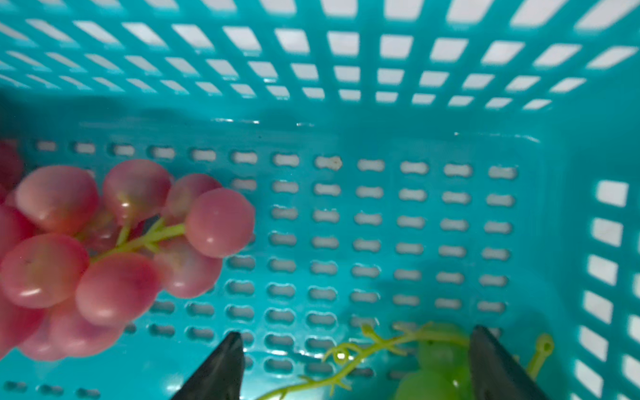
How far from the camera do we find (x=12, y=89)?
0.115 meters

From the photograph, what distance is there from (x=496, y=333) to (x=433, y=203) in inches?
1.97

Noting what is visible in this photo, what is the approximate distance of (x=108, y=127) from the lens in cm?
12.1

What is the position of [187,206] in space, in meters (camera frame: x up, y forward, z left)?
(-0.001, 0.101, 0.039)

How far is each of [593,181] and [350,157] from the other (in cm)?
7.5

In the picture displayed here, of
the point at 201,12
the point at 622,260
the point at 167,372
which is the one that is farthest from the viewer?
the point at 167,372

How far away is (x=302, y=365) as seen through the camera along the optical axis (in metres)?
0.125

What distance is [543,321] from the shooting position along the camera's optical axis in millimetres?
106

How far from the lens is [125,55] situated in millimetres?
83

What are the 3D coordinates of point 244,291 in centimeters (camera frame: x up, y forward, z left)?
(-3.1, 12.5, 2.7)

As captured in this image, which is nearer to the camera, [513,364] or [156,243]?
[513,364]

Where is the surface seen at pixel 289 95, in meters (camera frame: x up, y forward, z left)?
(0.029, 0.093, 0.009)

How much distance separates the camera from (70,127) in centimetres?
12.3

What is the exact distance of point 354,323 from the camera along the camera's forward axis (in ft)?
0.390

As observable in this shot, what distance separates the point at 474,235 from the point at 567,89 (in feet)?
0.164

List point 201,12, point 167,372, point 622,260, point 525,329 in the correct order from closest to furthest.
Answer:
point 201,12
point 622,260
point 525,329
point 167,372

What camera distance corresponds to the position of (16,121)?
0.412 feet

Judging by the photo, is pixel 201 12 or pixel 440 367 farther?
pixel 440 367

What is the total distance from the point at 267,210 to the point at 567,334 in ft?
0.359

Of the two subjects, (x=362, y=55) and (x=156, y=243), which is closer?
(x=362, y=55)

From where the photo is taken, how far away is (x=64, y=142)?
0.125 meters

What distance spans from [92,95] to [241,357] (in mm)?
92

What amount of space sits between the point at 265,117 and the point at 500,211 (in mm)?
85
